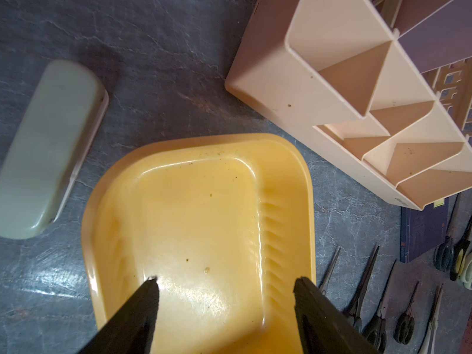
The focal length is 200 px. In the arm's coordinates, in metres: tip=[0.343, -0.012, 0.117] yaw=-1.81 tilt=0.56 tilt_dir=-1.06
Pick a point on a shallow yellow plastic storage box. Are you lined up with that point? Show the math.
Shallow yellow plastic storage box: pixel (198, 215)
Where the gripper would land: (180, 222)
Error right in the image ~ 0.017 m
Error up in the image ~ 0.004 m
Image right, in the arm's axes = (cos(yaw), sin(yaw)) = (cos(-1.81), sin(-1.81)) = (-0.237, -0.972)
Image up, in the arm's axes = (-sin(yaw), cos(yaw)) = (0.972, -0.237)
Move = error right * image right + error up * image up = 0.017 * (-0.237, -0.972) + 0.004 * (0.972, -0.237) = (0.000, -0.017) m
Goal = tip + move = (0.343, -0.012) + (0.000, -0.017) = (0.343, -0.029) m
Distance to move = sqrt(0.000**2 + (-0.017)**2) = 0.017 m
Lined up (within 0.02 m)? 0.017 < 0.02, so yes
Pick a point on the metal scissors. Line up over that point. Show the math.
Metal scissors: pixel (375, 329)
Where the gripper would land: (180, 222)
Error right in the image ~ 0.321 m
Error up in the image ~ -0.218 m
Image right, in the arm's axes = (cos(yaw), sin(yaw)) = (cos(-1.81), sin(-1.81)) = (-0.237, -0.972)
Image up, in the arm's axes = (-sin(yaw), cos(yaw)) = (0.972, -0.237)
Move = error right * image right + error up * image up = 0.321 * (-0.237, -0.972) + (-0.218) * (0.972, -0.237) = (-0.288, -0.260) m
Goal = tip + move = (0.343, -0.012) + (-0.288, -0.260) = (0.055, -0.272) m
Distance to move = sqrt((-0.288)**2 + (-0.260)**2) = 0.388 m
Lined up to begin with (within 0.02 m)? 0.388 >= 0.02, so no
